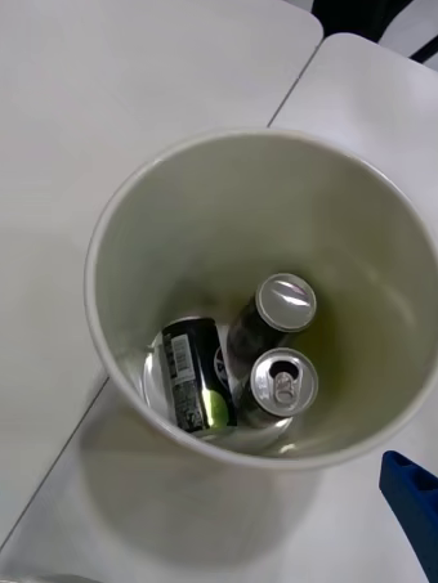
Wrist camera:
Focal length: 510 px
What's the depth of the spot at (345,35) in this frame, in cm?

69.7 centimeters

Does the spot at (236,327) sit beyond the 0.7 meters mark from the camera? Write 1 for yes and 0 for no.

0

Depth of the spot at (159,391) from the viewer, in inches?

17.5 inches

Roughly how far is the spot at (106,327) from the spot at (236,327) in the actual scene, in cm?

17.3 centimeters

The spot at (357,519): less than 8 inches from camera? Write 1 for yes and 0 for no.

0

